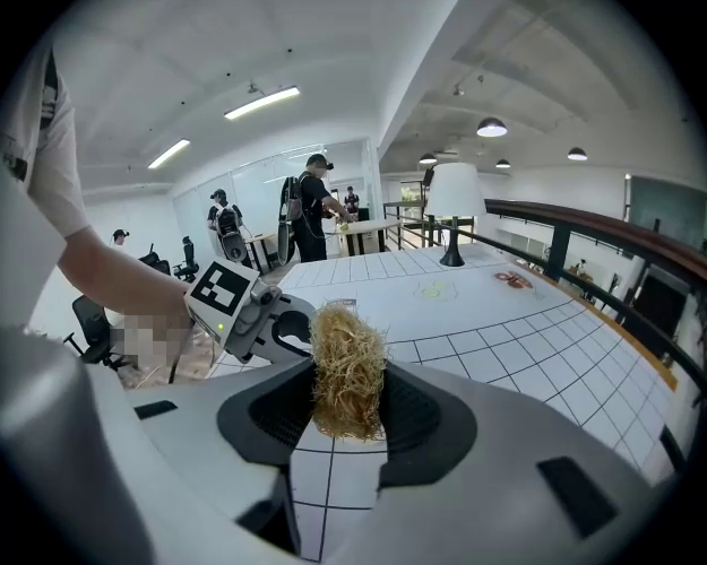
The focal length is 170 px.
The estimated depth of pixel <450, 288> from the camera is 19 inches.
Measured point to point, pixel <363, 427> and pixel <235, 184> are 187 inches apart.
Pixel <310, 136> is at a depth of 109 inches.
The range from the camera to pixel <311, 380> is 3 inches.
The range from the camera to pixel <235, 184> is 125 inches.
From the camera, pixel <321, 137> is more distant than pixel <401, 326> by 95 inches.
